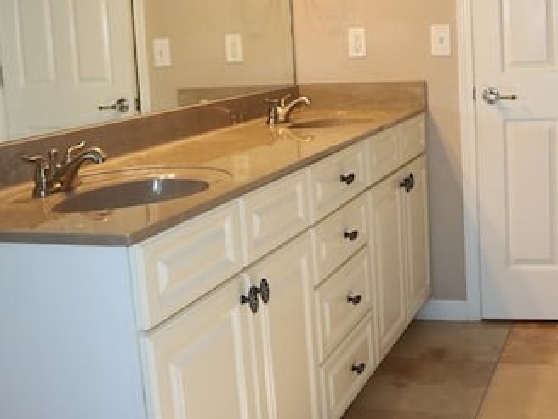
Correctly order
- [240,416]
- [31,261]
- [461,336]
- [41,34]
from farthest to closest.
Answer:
[461,336] → [41,34] → [240,416] → [31,261]

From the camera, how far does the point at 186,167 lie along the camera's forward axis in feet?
7.34

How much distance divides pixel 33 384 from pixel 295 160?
801 mm

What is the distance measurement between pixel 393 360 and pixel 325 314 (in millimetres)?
910

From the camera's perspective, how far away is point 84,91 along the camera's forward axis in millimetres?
2418

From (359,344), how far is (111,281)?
123 cm

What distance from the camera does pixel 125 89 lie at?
2560mm

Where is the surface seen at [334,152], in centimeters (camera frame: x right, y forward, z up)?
(15, 245, 15)

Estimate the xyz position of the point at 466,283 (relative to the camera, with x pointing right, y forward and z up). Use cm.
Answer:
(73, 352, -29)

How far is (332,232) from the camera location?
8.00 feet

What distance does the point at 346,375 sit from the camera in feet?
8.34

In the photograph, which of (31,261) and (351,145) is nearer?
(31,261)

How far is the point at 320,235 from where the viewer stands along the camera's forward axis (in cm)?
235

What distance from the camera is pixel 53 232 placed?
5.22 feet

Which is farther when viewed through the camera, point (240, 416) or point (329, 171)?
point (329, 171)

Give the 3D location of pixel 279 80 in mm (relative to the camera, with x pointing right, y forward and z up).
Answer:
(3, 3485, 489)

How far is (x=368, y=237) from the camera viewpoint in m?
2.76

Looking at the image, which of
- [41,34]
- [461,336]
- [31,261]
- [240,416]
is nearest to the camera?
[31,261]

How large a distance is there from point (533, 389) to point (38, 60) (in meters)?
1.78

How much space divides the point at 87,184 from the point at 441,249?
178 centimetres

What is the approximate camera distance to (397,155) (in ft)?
10.1

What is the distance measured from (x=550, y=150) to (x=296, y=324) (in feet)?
5.07

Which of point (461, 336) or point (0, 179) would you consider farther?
point (461, 336)
